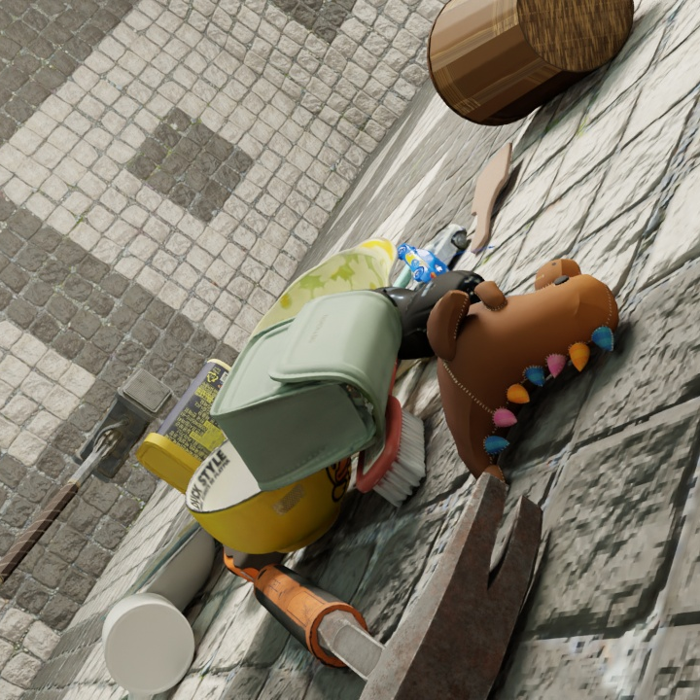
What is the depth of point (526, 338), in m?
0.363
